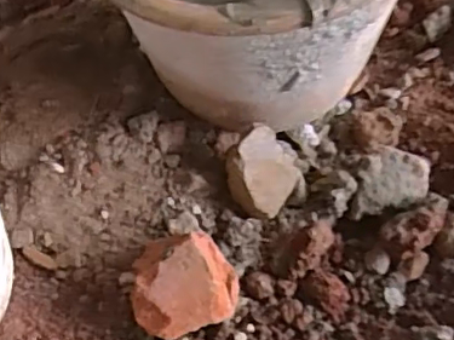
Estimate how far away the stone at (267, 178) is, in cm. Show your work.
Edges: (231, 147), (287, 202)
Actual size ≈ 6.5 cm
Apparent size = √((287 - 231)² + (202 - 147)²) = 78 px
Focal length ≈ 690 px
Depth = focal length · actual size / apparent size = 690 · 6.5 / 78 = 57.5 cm
